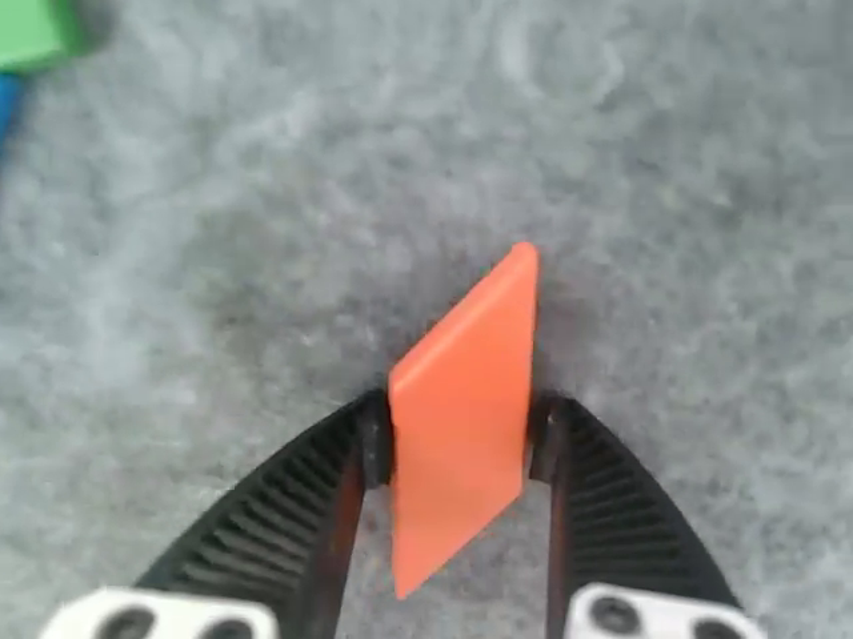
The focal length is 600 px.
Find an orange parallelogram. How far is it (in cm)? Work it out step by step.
Pixel: (464, 400)
Endpoints: (391, 414), (527, 424)
Apparent span = sqrt((527 - 391)^2 + (424 - 414)^2) = 136 px
True span: about 2.6 cm
Distance = focal length * true span / apparent span = 600 * 2.6 / 136 = 11.5 cm
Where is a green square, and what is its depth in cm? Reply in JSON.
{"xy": [33, 33], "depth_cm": 8.8}
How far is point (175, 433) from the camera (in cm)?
11.8
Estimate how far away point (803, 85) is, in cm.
10.6
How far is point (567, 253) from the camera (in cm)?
11.2
